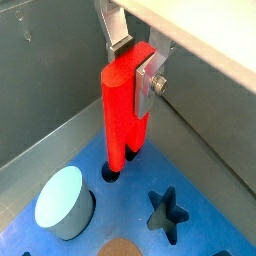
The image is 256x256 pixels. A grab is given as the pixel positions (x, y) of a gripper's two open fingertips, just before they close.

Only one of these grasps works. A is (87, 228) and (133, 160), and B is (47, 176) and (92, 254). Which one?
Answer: B

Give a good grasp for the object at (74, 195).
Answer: [[50, 172], [93, 254]]

